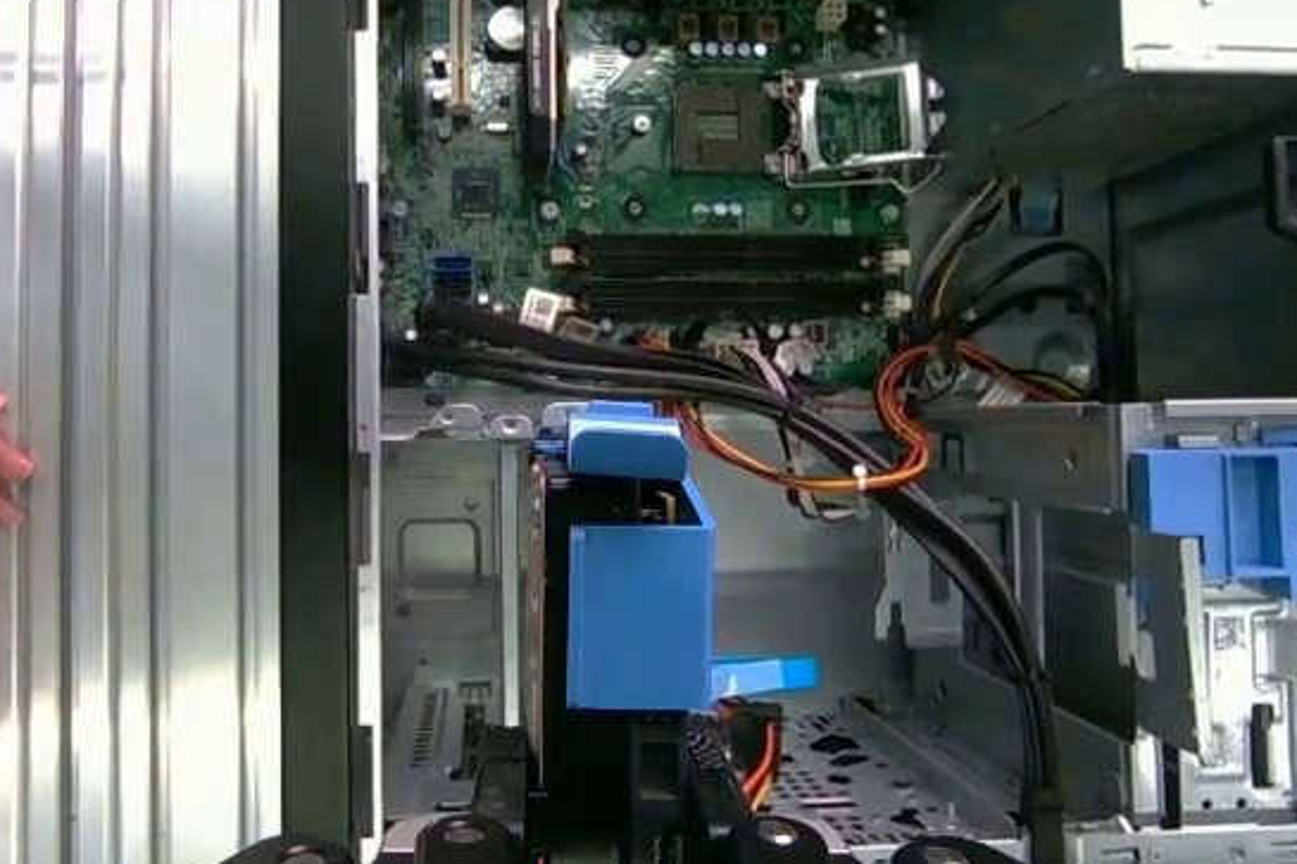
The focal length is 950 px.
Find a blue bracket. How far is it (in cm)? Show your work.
Position in the image: (1238, 501)
Endpoints: (1219, 448), (1219, 581)
Size in pixels = 581 − 448 = 133 px
True size ≈ 3.9 cm
Distance = focal length × true size ÷ size in pixels = 950 × 3.9 ÷ 133 = 27.9 cm
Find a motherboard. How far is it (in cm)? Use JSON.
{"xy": [660, 103], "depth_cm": 42.5}
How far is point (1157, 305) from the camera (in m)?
0.415
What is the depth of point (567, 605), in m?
0.127
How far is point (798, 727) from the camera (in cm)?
41.2
